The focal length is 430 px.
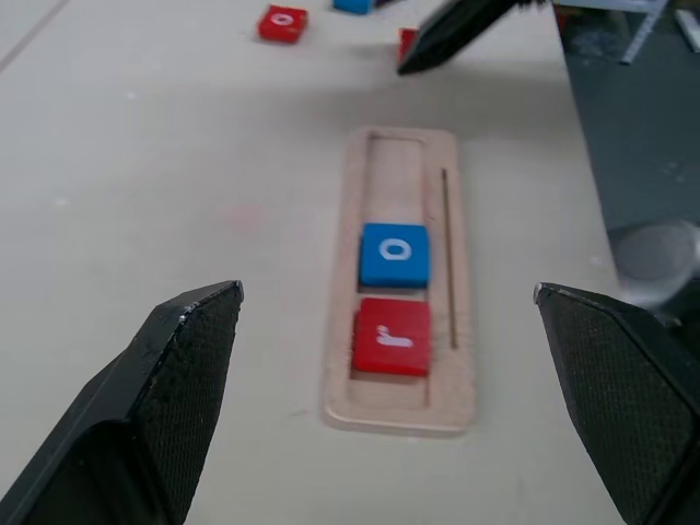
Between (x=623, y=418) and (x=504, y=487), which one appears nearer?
(x=623, y=418)

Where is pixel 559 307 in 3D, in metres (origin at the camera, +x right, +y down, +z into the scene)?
(0.045, 0.009, 0.091)

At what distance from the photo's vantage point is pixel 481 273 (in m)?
0.197

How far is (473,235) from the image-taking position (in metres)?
0.209

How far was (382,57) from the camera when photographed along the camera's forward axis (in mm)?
286

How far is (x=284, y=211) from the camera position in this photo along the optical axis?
0.206 m

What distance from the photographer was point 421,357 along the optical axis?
0.168 m

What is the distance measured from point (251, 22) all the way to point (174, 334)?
29.6cm

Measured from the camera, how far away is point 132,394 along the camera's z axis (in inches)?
2.33

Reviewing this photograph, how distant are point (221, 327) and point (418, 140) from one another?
0.187 metres

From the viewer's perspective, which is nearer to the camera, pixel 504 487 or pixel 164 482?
pixel 164 482

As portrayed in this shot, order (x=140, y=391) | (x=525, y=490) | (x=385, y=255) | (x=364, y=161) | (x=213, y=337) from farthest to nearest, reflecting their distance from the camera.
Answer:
(x=364, y=161) → (x=385, y=255) → (x=525, y=490) → (x=213, y=337) → (x=140, y=391)

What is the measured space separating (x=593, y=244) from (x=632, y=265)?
0.575ft

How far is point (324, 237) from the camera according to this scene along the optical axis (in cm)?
19.9

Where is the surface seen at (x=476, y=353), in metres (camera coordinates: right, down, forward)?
(0.052, 0.036, 0.176)

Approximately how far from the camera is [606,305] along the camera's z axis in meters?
0.078

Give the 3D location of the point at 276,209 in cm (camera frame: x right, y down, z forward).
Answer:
(-3.6, -2.8, 20.6)

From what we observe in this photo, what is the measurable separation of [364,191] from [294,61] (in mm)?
121

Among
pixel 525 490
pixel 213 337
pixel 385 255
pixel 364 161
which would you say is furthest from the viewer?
pixel 364 161

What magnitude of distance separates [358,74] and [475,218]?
0.129m

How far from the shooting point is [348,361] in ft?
0.553

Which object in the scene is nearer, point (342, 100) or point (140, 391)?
point (140, 391)

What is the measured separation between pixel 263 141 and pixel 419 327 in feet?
0.435
